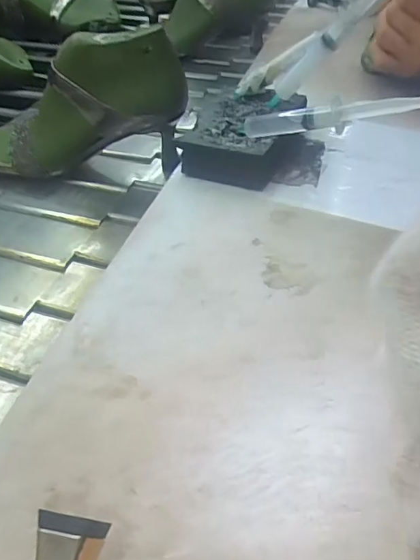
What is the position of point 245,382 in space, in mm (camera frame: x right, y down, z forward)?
(20, 58, 264)

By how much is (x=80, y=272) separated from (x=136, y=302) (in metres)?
0.12

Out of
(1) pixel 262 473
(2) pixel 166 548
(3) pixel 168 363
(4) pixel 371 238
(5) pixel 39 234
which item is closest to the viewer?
(2) pixel 166 548

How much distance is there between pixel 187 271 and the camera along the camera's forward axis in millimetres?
330

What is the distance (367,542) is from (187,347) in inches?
5.38

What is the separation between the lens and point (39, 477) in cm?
22.5

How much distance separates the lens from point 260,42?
2.633 ft

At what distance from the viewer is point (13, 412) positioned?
0.25 meters

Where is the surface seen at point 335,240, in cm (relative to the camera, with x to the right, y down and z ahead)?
(9.3, -2.9, 35.2)

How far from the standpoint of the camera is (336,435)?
0.24m

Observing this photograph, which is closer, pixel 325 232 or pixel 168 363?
pixel 168 363

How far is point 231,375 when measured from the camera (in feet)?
0.88

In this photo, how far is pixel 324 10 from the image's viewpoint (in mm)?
786

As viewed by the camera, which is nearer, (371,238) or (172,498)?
(172,498)

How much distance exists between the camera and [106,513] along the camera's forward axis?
0.692 feet

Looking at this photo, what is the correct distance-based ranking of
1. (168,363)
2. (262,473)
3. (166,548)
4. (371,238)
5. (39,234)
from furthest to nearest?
(39,234)
(371,238)
(168,363)
(262,473)
(166,548)

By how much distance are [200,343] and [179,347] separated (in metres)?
0.01

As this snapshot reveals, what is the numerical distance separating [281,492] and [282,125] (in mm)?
276

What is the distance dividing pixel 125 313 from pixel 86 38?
29.7 centimetres

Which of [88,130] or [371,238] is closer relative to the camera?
[371,238]

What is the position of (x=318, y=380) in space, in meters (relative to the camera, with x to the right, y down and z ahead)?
(0.061, 0.057, 0.264)

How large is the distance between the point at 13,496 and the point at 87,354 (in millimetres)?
86

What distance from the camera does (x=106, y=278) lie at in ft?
1.07
